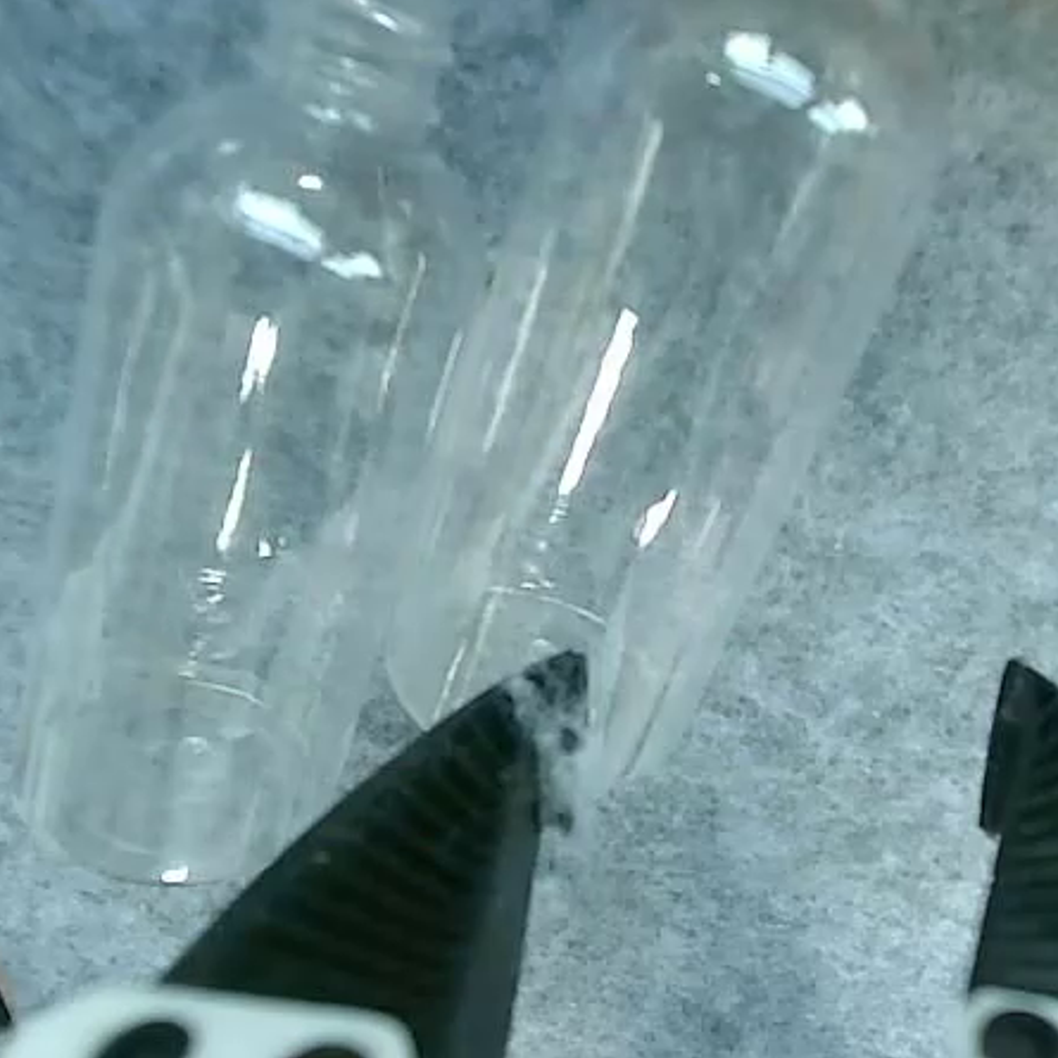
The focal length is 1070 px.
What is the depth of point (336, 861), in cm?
8.9
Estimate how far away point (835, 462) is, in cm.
15.2
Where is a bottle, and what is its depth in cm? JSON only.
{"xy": [291, 269], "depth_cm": 14.3}
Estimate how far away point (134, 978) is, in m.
0.195
